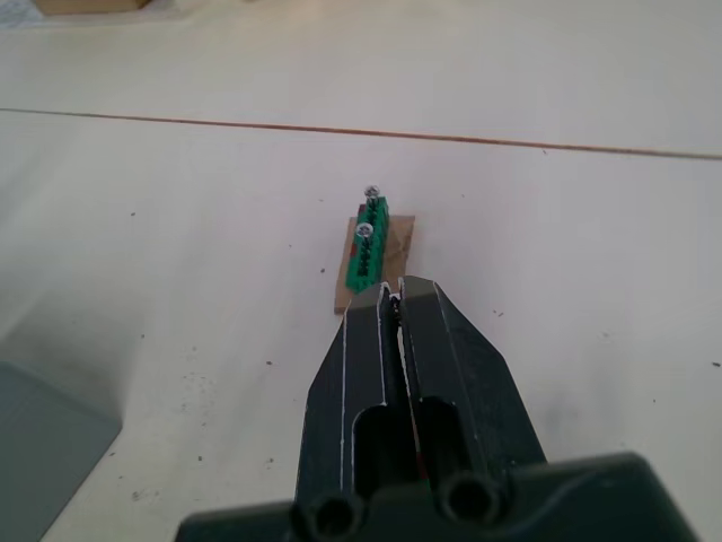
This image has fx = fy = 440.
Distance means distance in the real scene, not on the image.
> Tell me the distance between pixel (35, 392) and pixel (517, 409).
about 14.5 centimetres
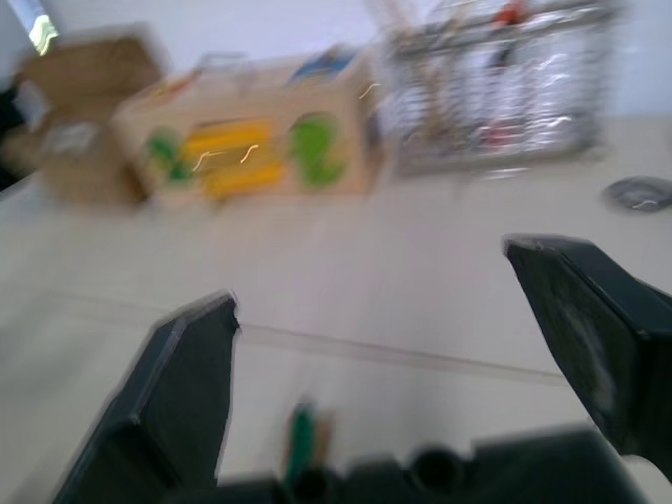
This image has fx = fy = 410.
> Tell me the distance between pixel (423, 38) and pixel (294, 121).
about 13.7 centimetres
